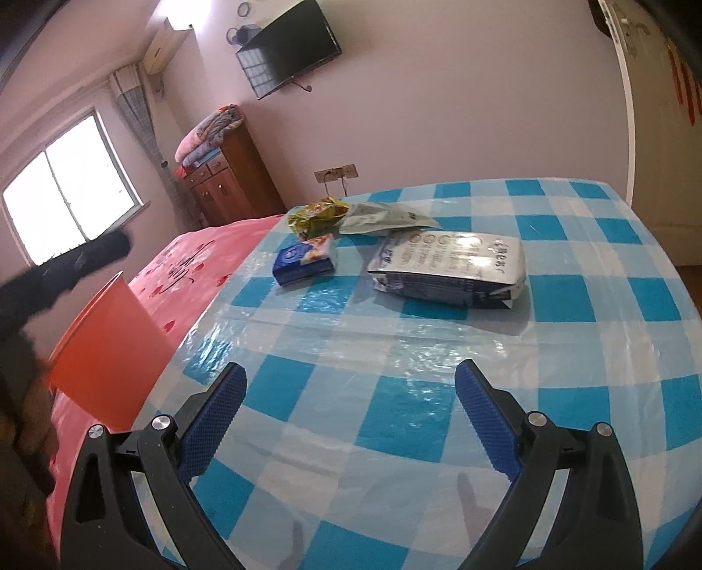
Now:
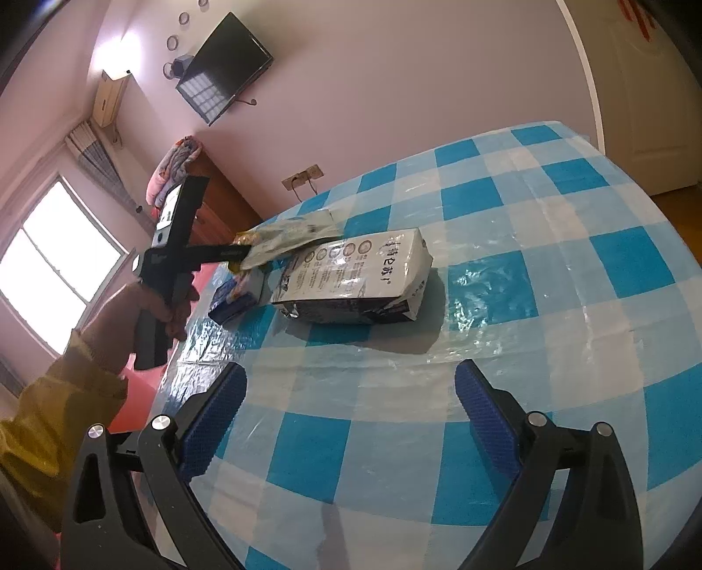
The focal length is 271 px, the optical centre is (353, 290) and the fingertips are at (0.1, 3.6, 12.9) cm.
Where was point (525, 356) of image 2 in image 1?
[589, 347]
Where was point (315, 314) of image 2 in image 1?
[419, 289]
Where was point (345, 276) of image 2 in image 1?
[459, 261]
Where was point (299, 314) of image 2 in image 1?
[403, 286]
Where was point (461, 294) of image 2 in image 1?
[541, 297]
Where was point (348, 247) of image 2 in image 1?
[458, 239]
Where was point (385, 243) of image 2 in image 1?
[494, 243]
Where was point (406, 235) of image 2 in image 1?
[512, 241]
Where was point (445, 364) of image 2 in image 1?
[535, 346]
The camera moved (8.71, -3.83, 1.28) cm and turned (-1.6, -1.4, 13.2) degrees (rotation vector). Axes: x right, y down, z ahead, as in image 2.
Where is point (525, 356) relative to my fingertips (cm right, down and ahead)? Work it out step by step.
Same point in image 1: (589, 347)
Lens distortion: too large to triangulate
Depth by eye ≈ 12.1 cm
Right of the camera ≈ 9.3 cm
Down from the camera ≈ 3.6 cm
Offset = (right, down, depth) − fingertips = (9.3, 3.6, 12.1) − (0.1, 3.6, 12.9) = (9.2, 0.0, -0.8) cm
Between the fingers? no
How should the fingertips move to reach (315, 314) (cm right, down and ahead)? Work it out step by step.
Same point in image 1: (419, 289)
Lens distortion: small
Without the rotation = (419, 289) rotated by (1.6, 1.4, -13.2) degrees = (423, 266)
Parallax in x = 423 − 315 = 108 px
Pixels from centre = 423 − 353 = 70 px
Depth = (focal length × move right − pixels from centre × move ahead) ÷ parallax = (271 × 8.71 − 70 × 1.28) ÷ 108 = (2360.41 − 89.6) ÷ 108 = 2270.81 ÷ 108 = 21.0 cm
Right of the camera = (x − centre x) × depth ÷ focal length = (315 − 353) × 21.0 ÷ 271 = -2.9 cm
Down from the camera = (y − centre y) × depth ÷ focal length = (314 − 290) × 21.0 ÷ 271 = 1.9 cm
Offset = (right, down, depth) − fingertips = (-2.9, 1.9, 21.0) − (0.1, 3.6, 12.9) = (-3.0, -1.7, 8.1) cm
Between the fingers? no
